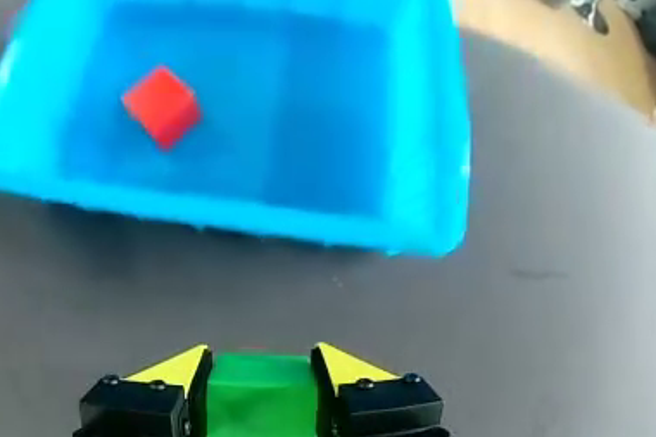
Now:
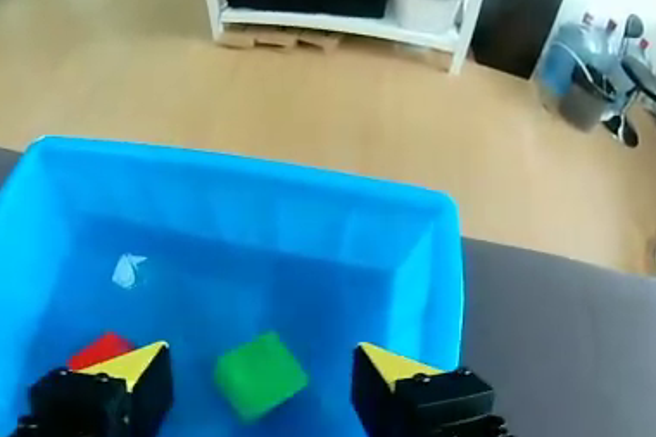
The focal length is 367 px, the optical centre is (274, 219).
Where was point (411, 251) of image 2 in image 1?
[400, 4]
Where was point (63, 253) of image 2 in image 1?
[93, 37]
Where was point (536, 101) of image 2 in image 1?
out of view
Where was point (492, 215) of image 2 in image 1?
hidden
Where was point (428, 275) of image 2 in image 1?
[418, 5]
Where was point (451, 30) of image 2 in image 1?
out of view
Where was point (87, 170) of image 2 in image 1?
out of view
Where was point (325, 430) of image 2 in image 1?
[347, 143]
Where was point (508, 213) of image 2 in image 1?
hidden
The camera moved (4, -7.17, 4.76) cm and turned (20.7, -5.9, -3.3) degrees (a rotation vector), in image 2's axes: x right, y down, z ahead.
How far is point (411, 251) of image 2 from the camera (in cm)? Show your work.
Match in image 1: (400, 4)
Lens distortion: too large to triangulate
Depth ≈ 17.2 cm
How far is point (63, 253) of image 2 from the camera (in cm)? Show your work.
Match in image 1: (93, 37)
Lens distortion: too large to triangulate
Depth ≈ 21.1 cm
